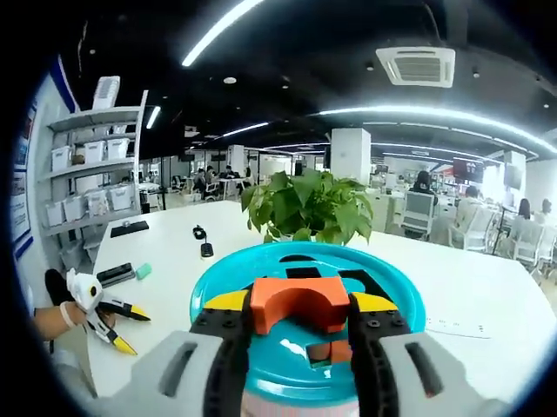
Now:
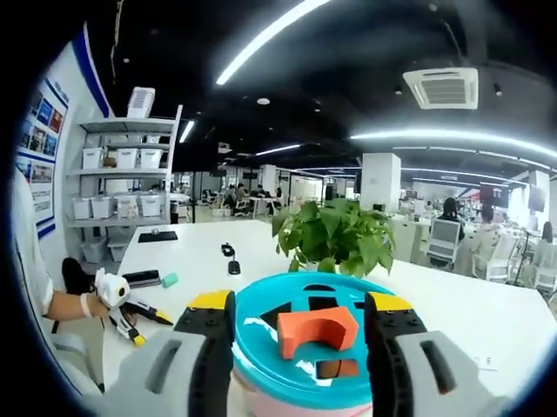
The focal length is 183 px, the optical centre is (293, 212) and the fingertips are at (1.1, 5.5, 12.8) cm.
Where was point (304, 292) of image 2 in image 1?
[280, 264]
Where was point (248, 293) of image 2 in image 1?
[218, 269]
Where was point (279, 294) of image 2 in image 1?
[253, 268]
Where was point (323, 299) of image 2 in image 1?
[302, 270]
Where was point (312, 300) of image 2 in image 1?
[291, 272]
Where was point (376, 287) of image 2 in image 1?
[359, 253]
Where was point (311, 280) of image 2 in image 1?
[287, 250]
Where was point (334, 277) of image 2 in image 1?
[313, 245]
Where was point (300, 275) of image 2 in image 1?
[274, 246]
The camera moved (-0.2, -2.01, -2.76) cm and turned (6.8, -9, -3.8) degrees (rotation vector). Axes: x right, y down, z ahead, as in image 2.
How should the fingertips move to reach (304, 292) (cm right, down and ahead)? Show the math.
In image 1: (280, 264)
Lens distortion: small
With the camera's turn undone = (280, 264) rotated by (-6.8, 9, 3.8) degrees = (305, 288)
Shift in y = 288 - 292 = -4 px, too small to triangulate
Depth by eye ≈ 21.5 cm
Right of the camera ≈ 1.4 cm
Down from the camera ≈ 10.1 cm
From the fingertips = (right, down, depth) - fingertips = (1.4, 10.1, 21.5) - (1.1, 5.5, 12.8) = (0.3, 4.6, 8.7) cm
If I closed now, would that point be between the fingertips? no
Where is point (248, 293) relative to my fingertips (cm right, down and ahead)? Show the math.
In image 1: (218, 269)
Lens distortion: small
With the camera's turn undone = (218, 269) rotated by (-6.8, 9, 3.8) degrees = (243, 286)
Shift in y = 286 - 293 = -7 px, too small to triangulate
Depth by eye ≈ 18.8 cm
Right of the camera ≈ -5.1 cm
Down from the camera ≈ 9.2 cm
From the fingertips = (right, down, depth) - fingertips = (-5.1, 9.2, 18.8) - (1.1, 5.5, 12.8) = (-6.2, 3.7, 6.0) cm
If I closed now, would that point be between the fingertips? no
